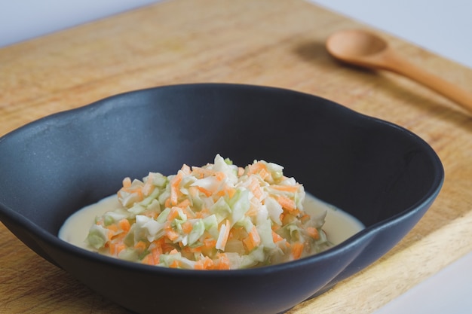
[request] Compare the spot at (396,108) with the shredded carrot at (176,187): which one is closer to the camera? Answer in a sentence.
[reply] Of the spot at (396,108) and the shredded carrot at (176,187), nearest the camera position is the shredded carrot at (176,187).
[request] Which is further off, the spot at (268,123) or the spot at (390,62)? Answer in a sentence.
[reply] Comparing how far the spot at (268,123) and the spot at (390,62) are from the camera, the farther is the spot at (390,62).
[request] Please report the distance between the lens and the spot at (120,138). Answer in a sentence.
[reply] The picture puts the spot at (120,138) at a depth of 562 millimetres.
